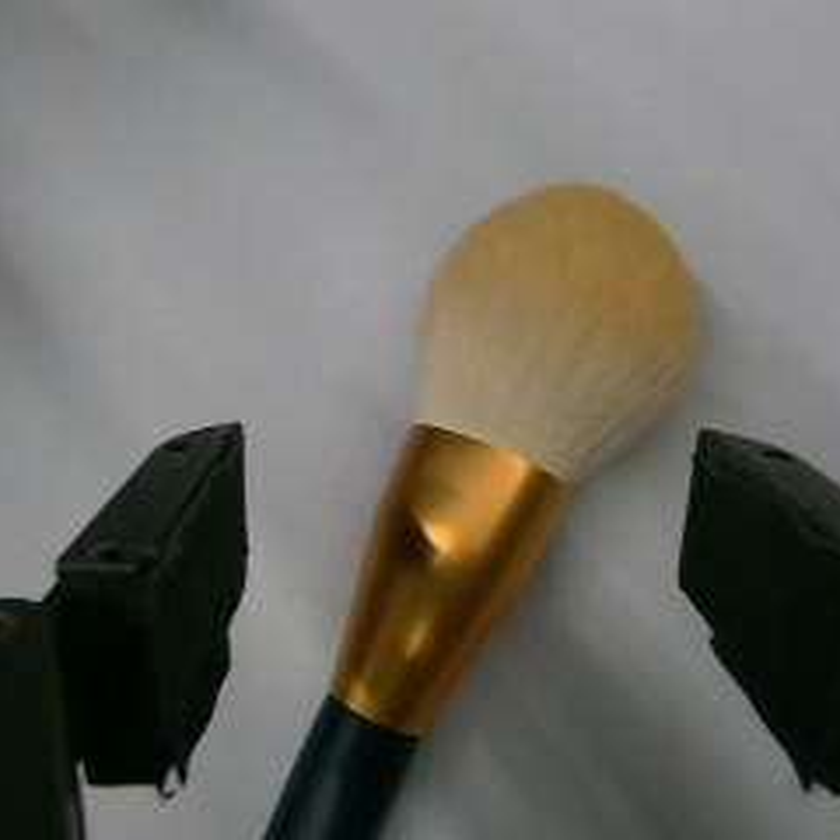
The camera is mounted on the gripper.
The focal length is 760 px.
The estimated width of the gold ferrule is 0.024 meters.
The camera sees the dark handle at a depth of 0.118 meters.
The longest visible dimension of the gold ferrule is 0.047 meters.
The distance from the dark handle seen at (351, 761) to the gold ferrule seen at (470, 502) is 0.044 meters.
